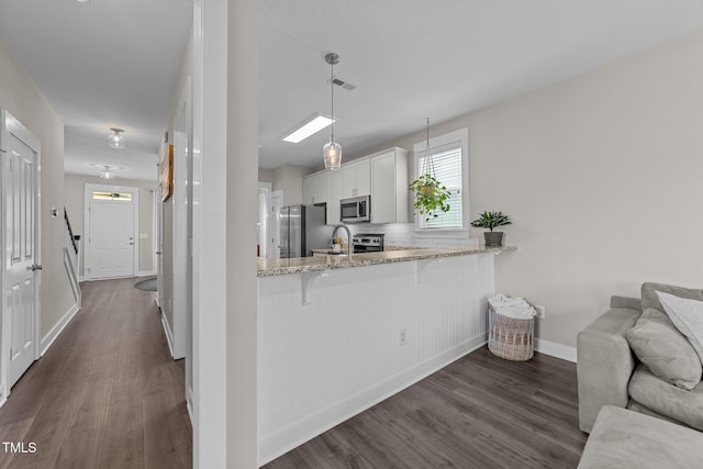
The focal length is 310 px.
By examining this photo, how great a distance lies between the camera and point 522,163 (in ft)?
9.86

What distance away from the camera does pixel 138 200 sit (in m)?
7.76

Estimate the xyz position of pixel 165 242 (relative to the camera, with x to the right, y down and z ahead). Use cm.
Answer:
(-218, 9, 359)

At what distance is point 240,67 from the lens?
1341 millimetres

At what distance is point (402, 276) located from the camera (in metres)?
2.29

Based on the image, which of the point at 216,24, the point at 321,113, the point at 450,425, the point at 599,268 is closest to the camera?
the point at 216,24

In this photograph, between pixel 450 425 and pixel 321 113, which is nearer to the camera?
pixel 450 425

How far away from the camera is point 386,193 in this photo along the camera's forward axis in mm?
4207

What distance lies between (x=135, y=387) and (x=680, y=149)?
434 centimetres

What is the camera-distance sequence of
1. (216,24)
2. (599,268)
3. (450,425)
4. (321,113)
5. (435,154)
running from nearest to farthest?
(216,24)
(450,425)
(599,268)
(321,113)
(435,154)

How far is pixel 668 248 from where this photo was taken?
222cm

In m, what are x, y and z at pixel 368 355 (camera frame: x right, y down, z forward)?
(0.11, 0.81, 2.07)

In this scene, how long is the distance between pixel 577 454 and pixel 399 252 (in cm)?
161

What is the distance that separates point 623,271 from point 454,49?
217cm

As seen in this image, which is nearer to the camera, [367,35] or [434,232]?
[367,35]

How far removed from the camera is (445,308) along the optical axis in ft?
8.77

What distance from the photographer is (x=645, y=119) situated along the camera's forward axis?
91.4 inches

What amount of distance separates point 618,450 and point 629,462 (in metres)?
0.07

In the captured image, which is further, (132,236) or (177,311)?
(132,236)

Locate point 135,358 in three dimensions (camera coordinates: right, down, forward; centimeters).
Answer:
(-198, 114, 281)

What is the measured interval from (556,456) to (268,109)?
362 cm

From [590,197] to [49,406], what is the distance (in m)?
4.33

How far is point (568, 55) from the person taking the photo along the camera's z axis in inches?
91.9
